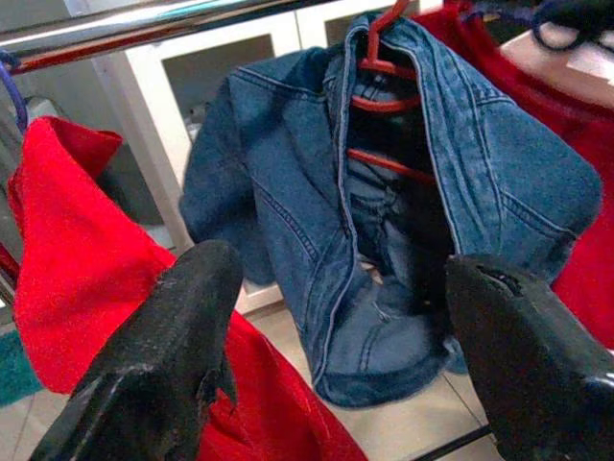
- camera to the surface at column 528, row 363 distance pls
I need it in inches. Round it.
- Approx. 3 inches.
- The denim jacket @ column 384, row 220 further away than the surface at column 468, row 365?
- Yes.
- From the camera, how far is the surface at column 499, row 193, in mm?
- Approx. 253 millimetres.
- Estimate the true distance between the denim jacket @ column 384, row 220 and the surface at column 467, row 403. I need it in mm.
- Approx. 799 millimetres.
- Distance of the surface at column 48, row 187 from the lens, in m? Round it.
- Approx. 0.21 metres.
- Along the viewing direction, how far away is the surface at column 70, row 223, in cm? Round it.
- Approx. 20 centimetres.
